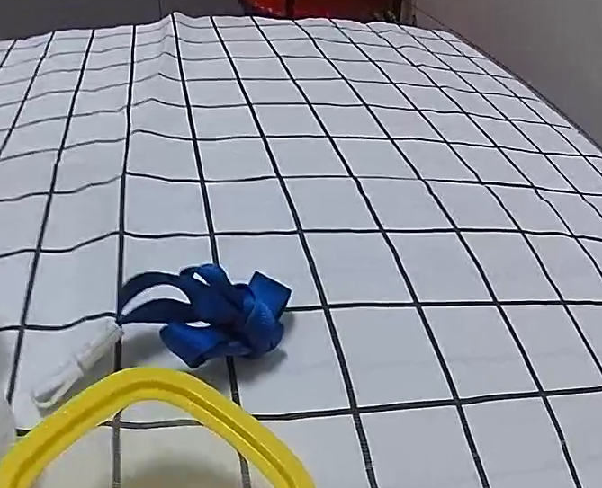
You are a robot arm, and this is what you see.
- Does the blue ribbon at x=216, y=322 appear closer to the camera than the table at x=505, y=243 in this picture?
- Yes.
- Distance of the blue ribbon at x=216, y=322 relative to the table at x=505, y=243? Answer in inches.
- In the real scene, the table at x=505, y=243 and the blue ribbon at x=216, y=322 are separated by 6.4 in, point to point.
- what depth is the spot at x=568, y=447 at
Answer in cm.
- The z-distance from the camera to the spot at x=568, y=447 is 17.8 cm.
